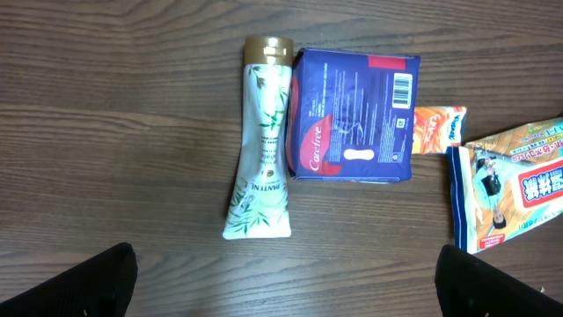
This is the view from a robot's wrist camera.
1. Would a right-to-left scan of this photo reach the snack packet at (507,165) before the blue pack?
yes
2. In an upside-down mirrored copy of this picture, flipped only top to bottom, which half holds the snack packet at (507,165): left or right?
right
